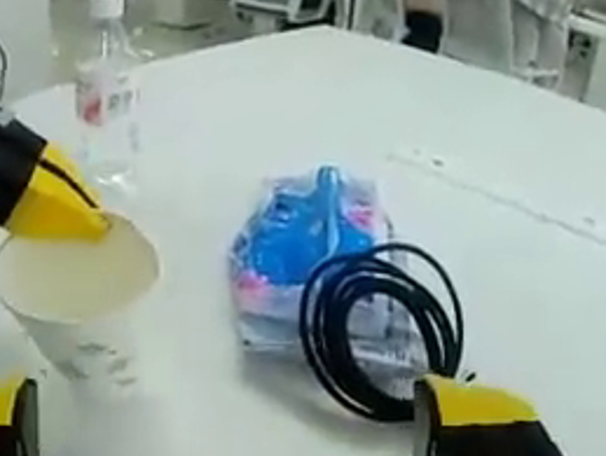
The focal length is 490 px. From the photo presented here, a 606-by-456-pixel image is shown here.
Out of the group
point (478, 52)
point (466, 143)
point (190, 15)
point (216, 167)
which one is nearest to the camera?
point (216, 167)

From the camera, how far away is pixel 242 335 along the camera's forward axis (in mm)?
302

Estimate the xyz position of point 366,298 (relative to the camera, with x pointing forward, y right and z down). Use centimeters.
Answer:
(32.5, 4.2, 4.7)

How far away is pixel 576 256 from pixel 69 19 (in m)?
4.821

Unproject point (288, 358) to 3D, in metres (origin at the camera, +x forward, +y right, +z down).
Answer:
(0.304, -0.007, 0.083)

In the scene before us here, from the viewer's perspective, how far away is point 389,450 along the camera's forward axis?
25.6 cm

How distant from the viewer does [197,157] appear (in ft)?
1.675

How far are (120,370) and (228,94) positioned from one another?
54.0cm

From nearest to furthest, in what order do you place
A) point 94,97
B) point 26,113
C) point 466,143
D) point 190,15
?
point 94,97, point 26,113, point 466,143, point 190,15

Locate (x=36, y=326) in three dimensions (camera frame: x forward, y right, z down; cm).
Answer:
(17.7, -10.6, 4.3)

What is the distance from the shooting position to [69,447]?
0.223m

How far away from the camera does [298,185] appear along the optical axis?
0.426 m

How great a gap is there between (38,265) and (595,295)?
1.418 ft

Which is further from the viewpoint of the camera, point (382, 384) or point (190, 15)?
point (190, 15)

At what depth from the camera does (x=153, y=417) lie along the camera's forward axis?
25.2cm

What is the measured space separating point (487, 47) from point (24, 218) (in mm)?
2144

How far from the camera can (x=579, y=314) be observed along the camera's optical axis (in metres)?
0.369

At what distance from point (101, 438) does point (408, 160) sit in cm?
45.3

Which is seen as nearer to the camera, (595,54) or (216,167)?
(216,167)

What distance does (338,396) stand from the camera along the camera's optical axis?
0.260 m

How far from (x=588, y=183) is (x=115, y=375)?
0.616 meters

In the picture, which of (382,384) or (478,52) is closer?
(382,384)

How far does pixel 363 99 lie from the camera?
729 mm
